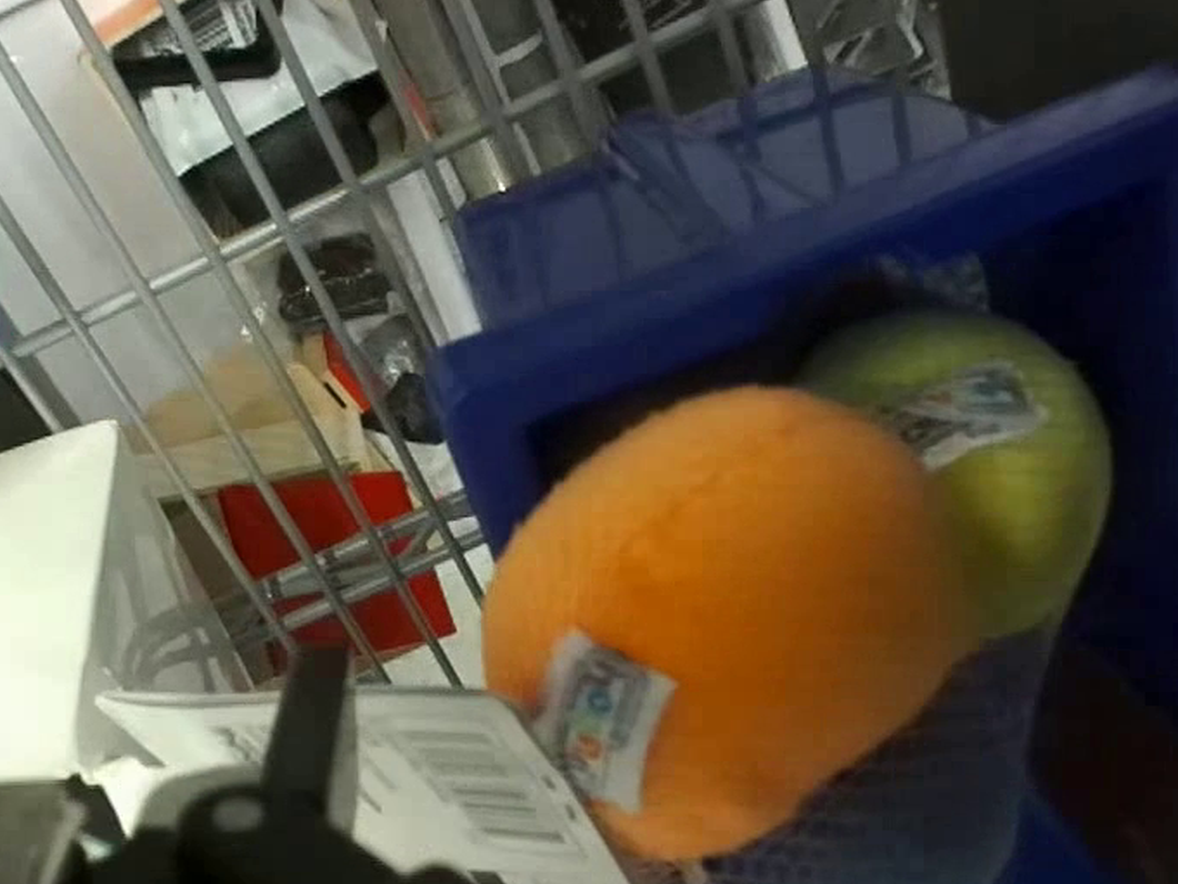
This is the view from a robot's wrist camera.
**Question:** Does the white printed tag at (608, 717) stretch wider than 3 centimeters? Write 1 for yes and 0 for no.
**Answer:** 0

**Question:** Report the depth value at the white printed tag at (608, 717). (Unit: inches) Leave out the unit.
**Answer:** 7

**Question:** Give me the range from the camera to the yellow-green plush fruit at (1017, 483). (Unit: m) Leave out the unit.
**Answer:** 0.19

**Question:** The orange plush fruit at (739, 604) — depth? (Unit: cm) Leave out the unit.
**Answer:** 17

